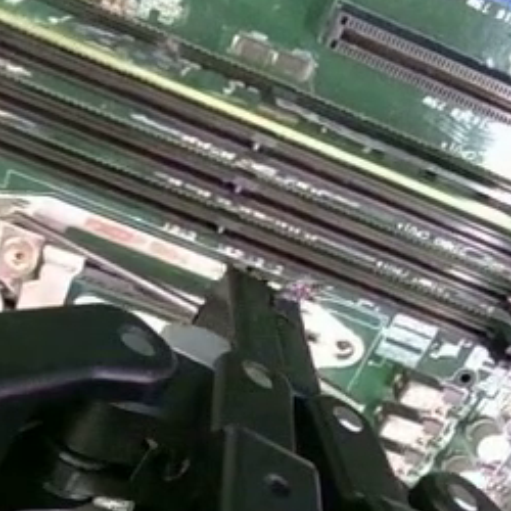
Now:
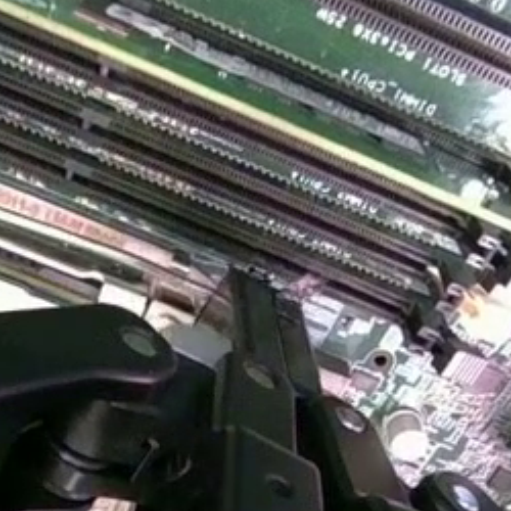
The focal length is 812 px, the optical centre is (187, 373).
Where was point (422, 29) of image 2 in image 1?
[508, 111]
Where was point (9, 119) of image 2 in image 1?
[168, 185]
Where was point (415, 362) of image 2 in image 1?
[495, 378]
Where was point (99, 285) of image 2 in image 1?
hidden
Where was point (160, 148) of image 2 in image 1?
[295, 206]
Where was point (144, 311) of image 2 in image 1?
hidden
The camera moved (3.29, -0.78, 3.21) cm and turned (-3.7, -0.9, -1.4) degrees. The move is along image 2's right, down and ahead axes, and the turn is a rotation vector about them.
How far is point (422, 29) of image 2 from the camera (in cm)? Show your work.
Match in image 1: (508, 111)
Lens distortion: small
Without the rotation = (508, 111) rotated by (3.7, 0.9, 1.4) degrees = (538, 58)
Parallax in x = 538 - 422 = 116 px
Pixels from centre = 538 - 187 = 351 px
Depth = (focal length · move right - pixels from centre · move ahead) / parallax = (812 · 3.29 - 351 · 3.21) / 116 = (2671.48 - 1126.71) / 116 = 1544.77 / 116 = 13.3 cm
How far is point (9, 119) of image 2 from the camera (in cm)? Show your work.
Match in image 1: (168, 185)
Lens distortion: small
Without the rotation = (168, 185) rotated by (3.7, 0.9, 1.4) degrees = (186, 129)
Parallax in x = 186 - 9 = 177 px
Pixels from centre = 186 - 187 = -1 px
Depth = (focal length · move right - pixels from centre · move ahead) / parallax = (812 · 3.29 - (-1) · 3.21) / 177 = (2671.48 - (-3.21)) / 177 = 2674.69 / 177 = 15.1 cm
